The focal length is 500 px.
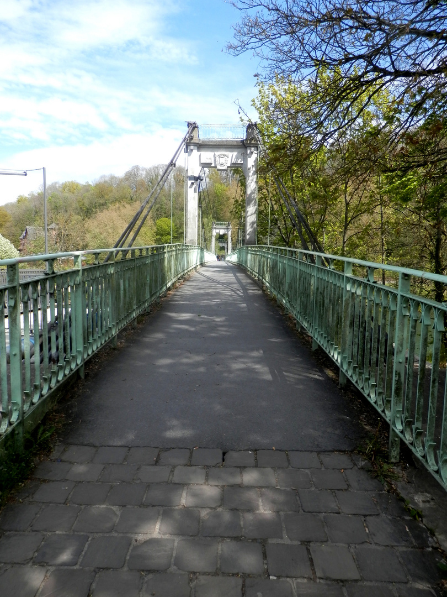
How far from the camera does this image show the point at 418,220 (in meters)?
12.4

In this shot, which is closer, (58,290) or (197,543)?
(197,543)

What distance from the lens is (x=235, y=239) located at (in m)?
71.0

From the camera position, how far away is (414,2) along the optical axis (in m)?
5.26

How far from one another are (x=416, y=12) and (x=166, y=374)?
461 centimetres

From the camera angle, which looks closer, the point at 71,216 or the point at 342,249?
the point at 342,249

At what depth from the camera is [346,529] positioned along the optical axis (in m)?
2.28

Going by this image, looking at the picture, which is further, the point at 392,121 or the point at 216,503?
the point at 392,121

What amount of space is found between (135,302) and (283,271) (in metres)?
2.92

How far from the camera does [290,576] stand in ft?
6.48

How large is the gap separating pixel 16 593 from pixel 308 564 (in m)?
1.13

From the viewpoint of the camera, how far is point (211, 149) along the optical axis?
26.9 metres

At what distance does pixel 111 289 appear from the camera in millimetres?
5125

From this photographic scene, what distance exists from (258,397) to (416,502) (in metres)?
1.65

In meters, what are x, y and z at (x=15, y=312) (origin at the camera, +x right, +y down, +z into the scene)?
(-1.14, 0.07, 2.75)

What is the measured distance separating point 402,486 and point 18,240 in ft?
196

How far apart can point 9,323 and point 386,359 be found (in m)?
2.23

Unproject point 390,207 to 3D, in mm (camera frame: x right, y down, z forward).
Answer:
(5004, -2712, 14961)

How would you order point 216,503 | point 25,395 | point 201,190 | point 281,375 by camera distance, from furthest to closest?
point 201,190
point 281,375
point 25,395
point 216,503

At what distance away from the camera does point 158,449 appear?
120 inches

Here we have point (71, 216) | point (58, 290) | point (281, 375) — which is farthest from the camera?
point (71, 216)

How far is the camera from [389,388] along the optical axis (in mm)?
3018

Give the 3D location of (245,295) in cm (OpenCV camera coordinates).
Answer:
(47, -7, 1084)
